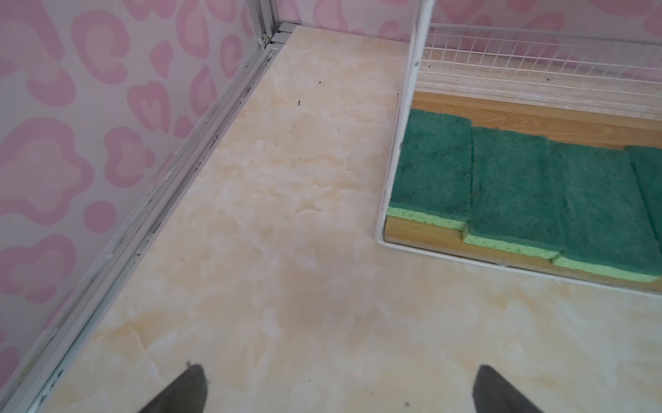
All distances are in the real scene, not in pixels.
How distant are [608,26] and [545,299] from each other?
35.3 centimetres

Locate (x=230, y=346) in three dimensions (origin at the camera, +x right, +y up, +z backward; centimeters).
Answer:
(-8.1, -10.5, -22.1)

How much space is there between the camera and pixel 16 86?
0.754 ft

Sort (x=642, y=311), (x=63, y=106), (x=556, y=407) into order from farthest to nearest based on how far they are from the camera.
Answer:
(x=63, y=106), (x=642, y=311), (x=556, y=407)

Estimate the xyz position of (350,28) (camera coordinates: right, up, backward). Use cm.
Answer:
(3.1, 26.4, -46.1)

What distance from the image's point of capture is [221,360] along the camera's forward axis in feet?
0.707

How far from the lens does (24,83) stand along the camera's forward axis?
9.19 inches

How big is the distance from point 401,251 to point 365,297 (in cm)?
5.2

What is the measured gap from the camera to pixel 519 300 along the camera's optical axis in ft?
0.737

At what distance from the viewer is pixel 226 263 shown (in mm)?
258

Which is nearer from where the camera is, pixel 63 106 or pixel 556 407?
pixel 556 407

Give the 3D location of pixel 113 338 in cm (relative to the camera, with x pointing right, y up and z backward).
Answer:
(-17.9, -10.2, -23.0)

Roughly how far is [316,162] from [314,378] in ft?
0.642

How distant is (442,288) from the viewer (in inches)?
9.19

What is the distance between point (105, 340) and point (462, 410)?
0.283 metres

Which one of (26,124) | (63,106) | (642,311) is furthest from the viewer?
(63,106)

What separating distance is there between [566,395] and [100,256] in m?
0.447

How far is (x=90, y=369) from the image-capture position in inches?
8.63

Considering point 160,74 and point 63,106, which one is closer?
point 63,106

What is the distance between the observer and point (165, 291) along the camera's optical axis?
24.8 cm

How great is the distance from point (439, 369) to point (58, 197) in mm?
365

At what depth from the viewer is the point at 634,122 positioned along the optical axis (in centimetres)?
29.8

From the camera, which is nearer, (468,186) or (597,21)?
(468,186)
